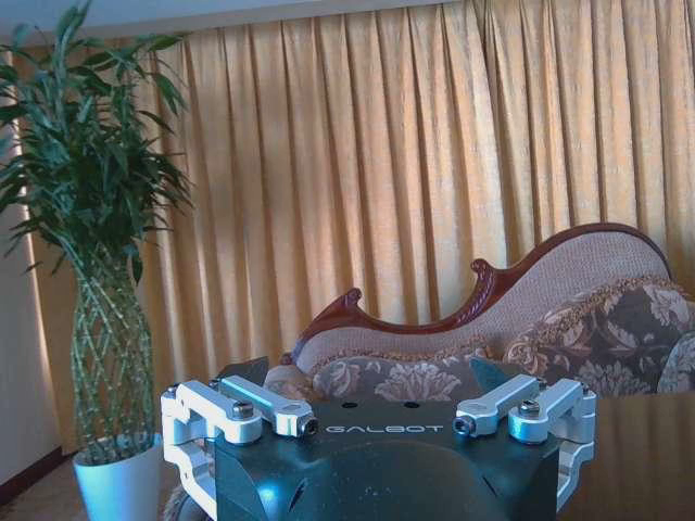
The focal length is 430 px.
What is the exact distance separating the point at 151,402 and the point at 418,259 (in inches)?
58.42

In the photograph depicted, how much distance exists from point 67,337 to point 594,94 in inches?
128.20

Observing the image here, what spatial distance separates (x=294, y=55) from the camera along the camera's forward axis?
2.356 metres

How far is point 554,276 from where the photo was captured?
70.66 inches

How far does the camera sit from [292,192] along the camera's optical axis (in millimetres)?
2401

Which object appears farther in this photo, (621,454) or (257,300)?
(257,300)

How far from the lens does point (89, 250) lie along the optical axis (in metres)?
1.703

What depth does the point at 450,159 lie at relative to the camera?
2.347 m

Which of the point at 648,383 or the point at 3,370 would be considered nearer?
the point at 648,383

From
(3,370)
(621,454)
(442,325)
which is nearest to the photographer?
(621,454)

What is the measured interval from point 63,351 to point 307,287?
1420 mm

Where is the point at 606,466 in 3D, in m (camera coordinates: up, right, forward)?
(-0.232, 0.297, 0.492)

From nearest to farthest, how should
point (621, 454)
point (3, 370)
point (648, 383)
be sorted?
point (621, 454), point (648, 383), point (3, 370)

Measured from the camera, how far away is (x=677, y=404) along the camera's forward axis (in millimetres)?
628

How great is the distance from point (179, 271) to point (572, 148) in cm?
231.7

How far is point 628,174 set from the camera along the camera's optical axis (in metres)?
2.359

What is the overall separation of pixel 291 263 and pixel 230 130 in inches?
32.08

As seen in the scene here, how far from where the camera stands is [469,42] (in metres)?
2.315

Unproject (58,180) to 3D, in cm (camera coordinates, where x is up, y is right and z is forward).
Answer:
(31.9, -109.0, 158.8)

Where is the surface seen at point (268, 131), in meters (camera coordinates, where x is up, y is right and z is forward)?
(0.749, -0.451, 2.385)

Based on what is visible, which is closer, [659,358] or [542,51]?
[659,358]

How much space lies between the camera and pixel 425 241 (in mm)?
2385

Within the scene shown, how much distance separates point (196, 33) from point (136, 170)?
1.140 metres
